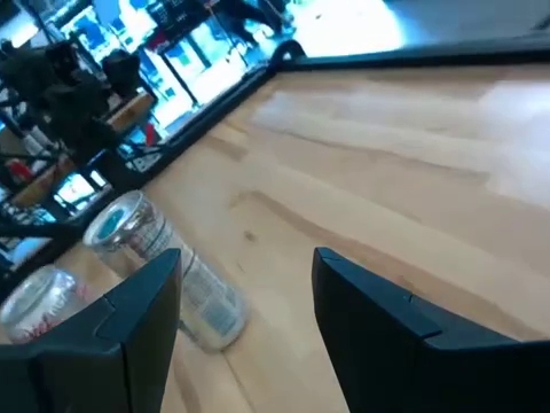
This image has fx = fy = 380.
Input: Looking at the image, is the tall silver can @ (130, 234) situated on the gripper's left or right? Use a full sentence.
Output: With respect to the fingers, the tall silver can @ (130, 234) is located on the left.
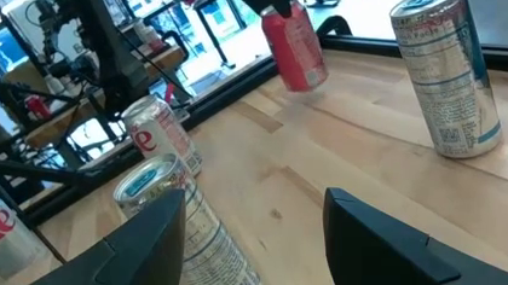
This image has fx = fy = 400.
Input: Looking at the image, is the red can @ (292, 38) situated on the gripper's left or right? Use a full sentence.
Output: With respect to the fingers, the red can @ (292, 38) is located on the right.
